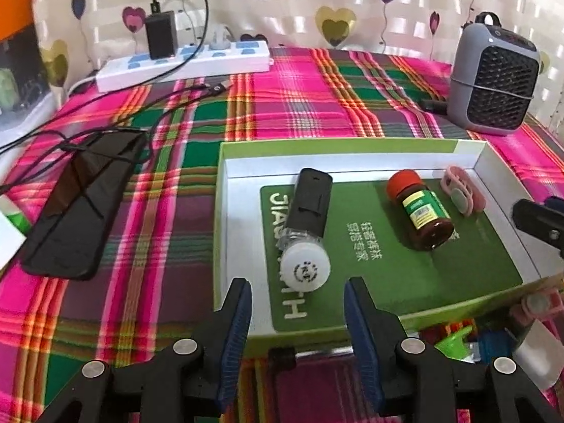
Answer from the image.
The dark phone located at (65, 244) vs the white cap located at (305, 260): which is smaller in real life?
the white cap

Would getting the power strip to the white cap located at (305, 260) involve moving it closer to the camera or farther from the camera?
closer

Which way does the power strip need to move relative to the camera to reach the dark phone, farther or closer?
closer

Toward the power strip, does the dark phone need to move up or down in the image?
up

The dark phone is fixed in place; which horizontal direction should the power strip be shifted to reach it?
left

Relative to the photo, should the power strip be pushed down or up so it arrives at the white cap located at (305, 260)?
down

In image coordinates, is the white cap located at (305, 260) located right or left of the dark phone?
right

